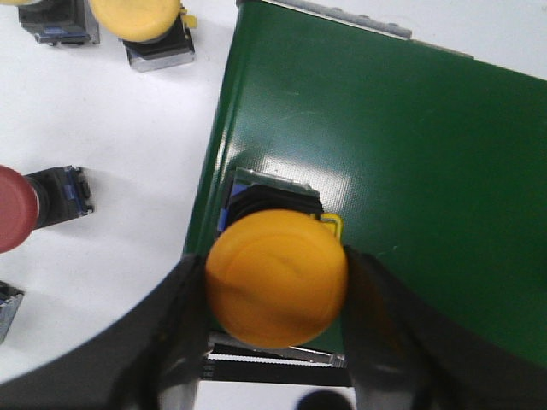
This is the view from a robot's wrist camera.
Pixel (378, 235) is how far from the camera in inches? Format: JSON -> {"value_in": 7.9}
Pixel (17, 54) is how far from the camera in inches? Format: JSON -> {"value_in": 9.7}
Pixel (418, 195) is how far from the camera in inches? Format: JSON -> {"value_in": 7.9}
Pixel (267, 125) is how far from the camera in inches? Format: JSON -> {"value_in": 7.6}
